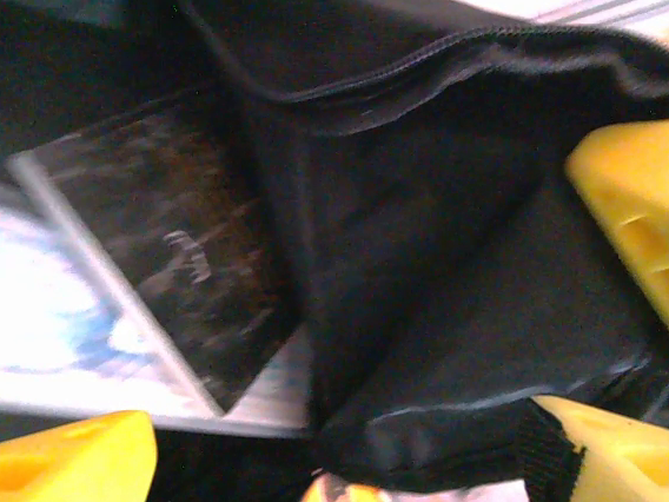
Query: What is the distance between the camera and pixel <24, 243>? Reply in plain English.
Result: Its depth is about 7.6 inches.
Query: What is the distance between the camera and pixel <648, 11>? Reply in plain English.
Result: Its depth is about 21.9 inches.
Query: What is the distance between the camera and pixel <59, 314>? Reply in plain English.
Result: Its depth is about 7.8 inches.
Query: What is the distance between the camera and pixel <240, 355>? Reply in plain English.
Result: Its depth is about 9.4 inches.
